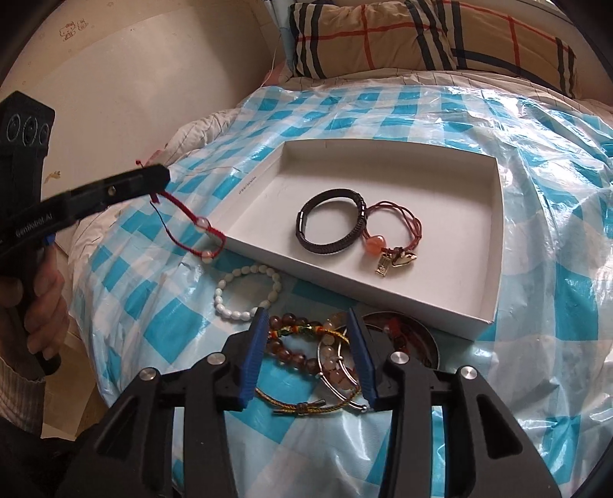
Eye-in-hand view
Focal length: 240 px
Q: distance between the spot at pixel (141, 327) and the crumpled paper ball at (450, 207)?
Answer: No crumpled paper ball in view, so I can't say.
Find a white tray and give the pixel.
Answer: (494, 230)
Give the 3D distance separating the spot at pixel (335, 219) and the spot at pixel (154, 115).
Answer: Around 84.5 cm.
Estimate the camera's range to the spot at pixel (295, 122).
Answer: Around 49.5 cm.
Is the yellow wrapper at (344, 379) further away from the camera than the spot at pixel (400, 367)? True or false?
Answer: I don't see a yellow wrapper.
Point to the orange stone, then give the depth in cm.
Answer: (375, 244), 18.7 cm
